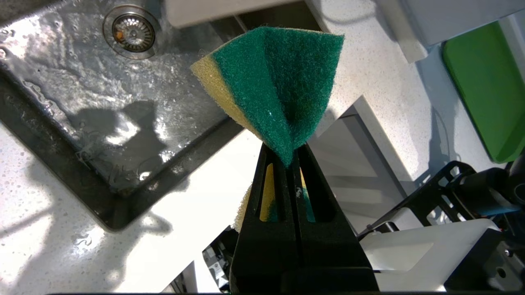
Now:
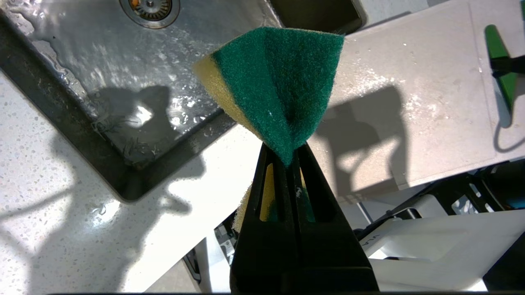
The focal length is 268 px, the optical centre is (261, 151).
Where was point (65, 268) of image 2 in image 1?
out of view
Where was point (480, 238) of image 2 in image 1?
[444, 248]
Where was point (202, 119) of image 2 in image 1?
[187, 143]
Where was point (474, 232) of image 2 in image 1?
[440, 243]
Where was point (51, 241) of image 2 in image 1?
[36, 275]
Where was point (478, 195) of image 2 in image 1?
[451, 205]
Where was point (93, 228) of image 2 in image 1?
[79, 260]
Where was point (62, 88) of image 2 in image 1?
[46, 119]
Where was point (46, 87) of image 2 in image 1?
[31, 120]
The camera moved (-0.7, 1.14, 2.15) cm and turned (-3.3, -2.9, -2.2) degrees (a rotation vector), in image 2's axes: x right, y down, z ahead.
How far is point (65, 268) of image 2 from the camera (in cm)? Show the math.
In image 1: out of view, so can't triangulate
Depth by eye ≈ 31.9 cm
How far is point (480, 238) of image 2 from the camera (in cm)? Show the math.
In image 1: (444, 248)
Lens distortion: small
Corrected for the turn = (444, 248) rotated by (3.3, 2.9, 2.2) degrees = (457, 241)
Disparity in x = 457 − 480 = -23 px
Pixels from centre = 457 − 261 = 196 px
Depth = (focal length × move right − pixels from centre × move ahead) / disparity = (268 × (-0.7) − 196 × 2.15) / (-23) = (-187.6 − 421.4) / (-23) = -609 / (-23) = 26.5 cm
